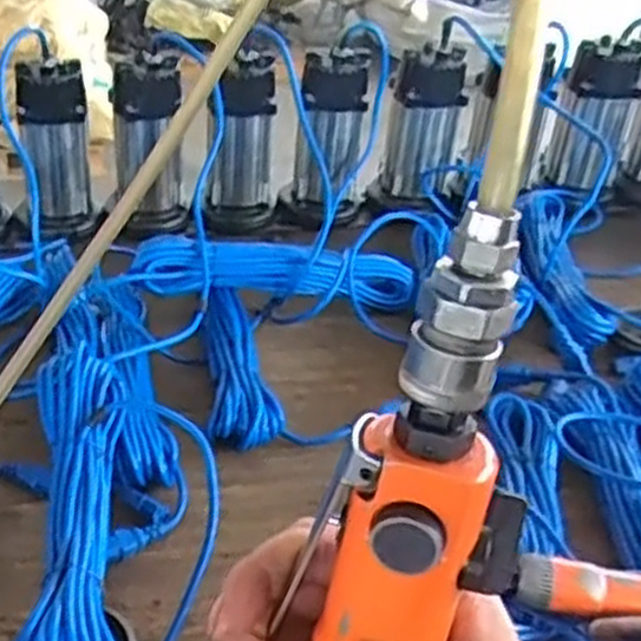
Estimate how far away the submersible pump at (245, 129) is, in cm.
128.1
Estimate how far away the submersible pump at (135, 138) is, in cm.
125.7
